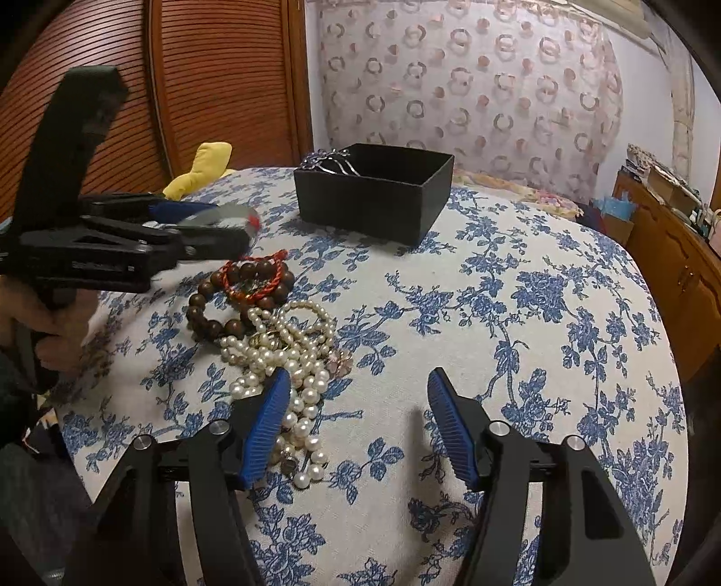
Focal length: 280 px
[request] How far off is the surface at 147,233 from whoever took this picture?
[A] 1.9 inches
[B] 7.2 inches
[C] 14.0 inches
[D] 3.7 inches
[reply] D
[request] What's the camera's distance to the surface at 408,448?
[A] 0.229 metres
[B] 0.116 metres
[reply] B
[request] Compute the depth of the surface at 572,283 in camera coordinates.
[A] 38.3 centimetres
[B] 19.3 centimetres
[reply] B
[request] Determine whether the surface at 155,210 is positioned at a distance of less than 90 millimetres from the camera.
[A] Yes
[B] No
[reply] B
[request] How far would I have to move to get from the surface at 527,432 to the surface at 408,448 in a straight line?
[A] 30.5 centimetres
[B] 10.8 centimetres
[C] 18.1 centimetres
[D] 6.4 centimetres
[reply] D
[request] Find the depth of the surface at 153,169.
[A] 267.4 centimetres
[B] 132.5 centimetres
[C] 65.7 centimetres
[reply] C
